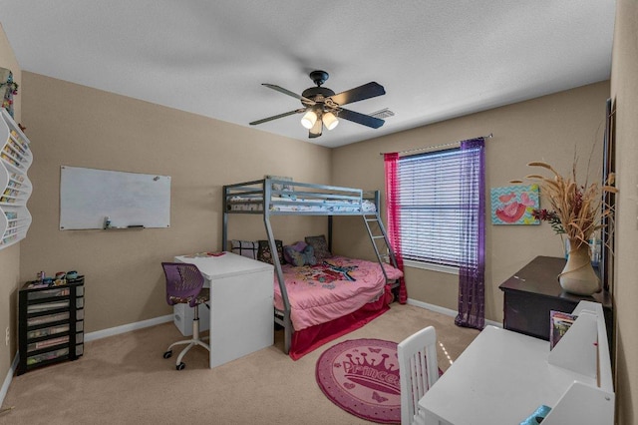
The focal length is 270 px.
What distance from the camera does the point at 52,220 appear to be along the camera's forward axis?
2.59m

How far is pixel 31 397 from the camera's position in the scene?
1941mm

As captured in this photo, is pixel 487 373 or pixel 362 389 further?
pixel 362 389

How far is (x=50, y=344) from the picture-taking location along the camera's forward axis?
2.30 m

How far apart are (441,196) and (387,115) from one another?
4.21ft

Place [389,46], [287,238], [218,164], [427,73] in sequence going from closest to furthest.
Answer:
[389,46] → [427,73] → [218,164] → [287,238]

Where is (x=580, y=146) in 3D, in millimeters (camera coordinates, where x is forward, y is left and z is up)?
(2621, -2504, 634)

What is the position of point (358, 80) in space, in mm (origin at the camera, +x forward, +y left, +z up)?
(2488, -358, 1200)

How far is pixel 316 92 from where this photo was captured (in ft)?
7.07

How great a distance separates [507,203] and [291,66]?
8.80 ft

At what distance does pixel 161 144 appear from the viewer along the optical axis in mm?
3211

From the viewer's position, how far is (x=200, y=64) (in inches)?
89.3

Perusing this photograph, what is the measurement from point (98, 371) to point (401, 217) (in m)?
3.76

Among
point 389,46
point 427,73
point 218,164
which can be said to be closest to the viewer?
point 389,46

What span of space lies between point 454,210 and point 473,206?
0.27 meters

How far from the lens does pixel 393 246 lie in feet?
13.6

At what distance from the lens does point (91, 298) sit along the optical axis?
2789mm

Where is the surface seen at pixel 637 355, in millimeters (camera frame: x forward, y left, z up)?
(635, -739, -332)

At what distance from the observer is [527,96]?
9.30 feet

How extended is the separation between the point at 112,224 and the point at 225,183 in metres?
1.36

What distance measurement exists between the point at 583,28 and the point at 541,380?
2153 mm

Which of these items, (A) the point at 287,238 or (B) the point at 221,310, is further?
(A) the point at 287,238

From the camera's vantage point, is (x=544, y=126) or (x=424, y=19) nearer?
(x=424, y=19)
